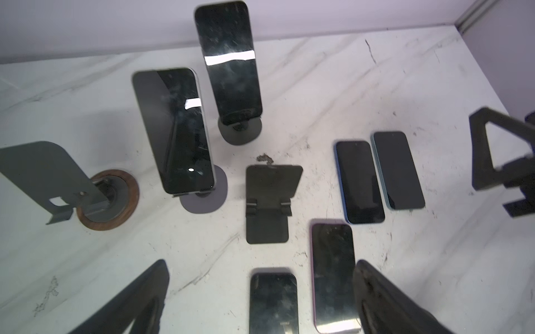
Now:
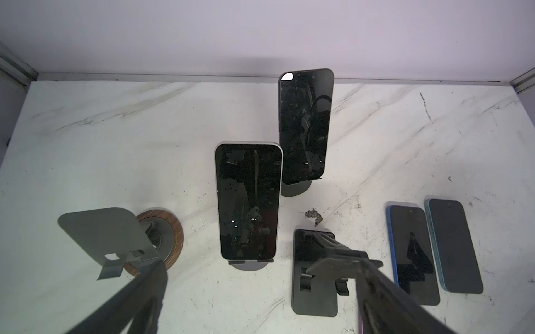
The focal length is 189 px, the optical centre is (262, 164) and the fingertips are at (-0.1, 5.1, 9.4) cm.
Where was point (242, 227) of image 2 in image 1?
[177, 157]
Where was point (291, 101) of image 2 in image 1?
[209, 36]
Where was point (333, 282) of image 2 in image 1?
[278, 208]
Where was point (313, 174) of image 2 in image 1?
[252, 114]
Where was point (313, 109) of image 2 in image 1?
[235, 43]
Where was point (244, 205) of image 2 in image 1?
[174, 134]
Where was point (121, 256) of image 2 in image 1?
[69, 202]
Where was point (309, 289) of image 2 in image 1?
[253, 215]
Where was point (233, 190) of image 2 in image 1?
[161, 119]
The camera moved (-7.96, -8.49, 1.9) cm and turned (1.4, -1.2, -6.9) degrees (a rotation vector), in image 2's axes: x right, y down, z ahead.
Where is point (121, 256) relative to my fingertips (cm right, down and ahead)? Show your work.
Same point in image 1: (69, 202)
Lens distortion: small
Corrected for the turn = (69, 202) rotated by (-1.4, 1.2, 6.9) degrees = (73, 183)
Parallax in y = 183 − 256 = -73 px
Pixels from centre = 183 − 164 = 19 px
Depth = (focal length × move down − pixels from centre × move ahead) ÷ parallax = (189 × (-8.49) − 19 × 1.9) ÷ (-73) = (-1604.61 − 36.1) ÷ (-73) = -1640.71 ÷ (-73) = 22.5 cm
Right of the camera ≈ -16.8 cm
Down from the camera ≈ 10.3 cm
Offset = (right, down, depth) − fingertips = (-16.8, 10.3, 22.5) − (-0.1, 5.1, 9.4) = (-16.7, 5.2, 13.1) cm
Between the fingers? no
